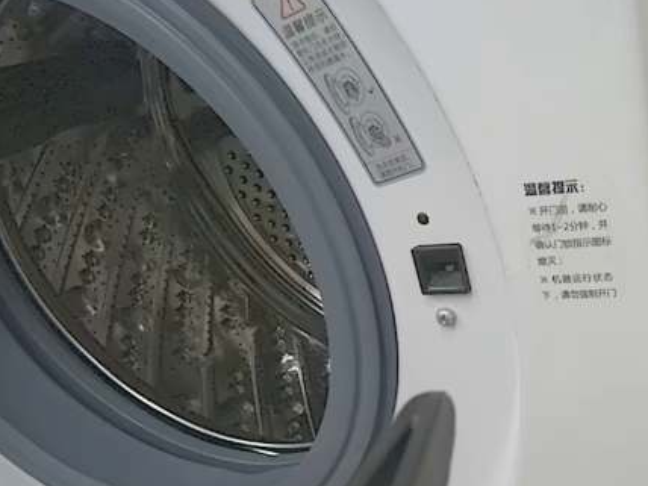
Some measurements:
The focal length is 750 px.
Of the spot at pixel (560, 0) and the spot at pixel (335, 41), the lower depth value goes to the spot at pixel (560, 0).
Seen from the camera, the spot at pixel (638, 126) lies at a depth of 222 mm.
Of the two, the spot at pixel (38, 155) and the spot at pixel (445, 230), the farther is the spot at pixel (38, 155).
Measured from the camera, the spot at pixel (367, 81) is 285 mm away.
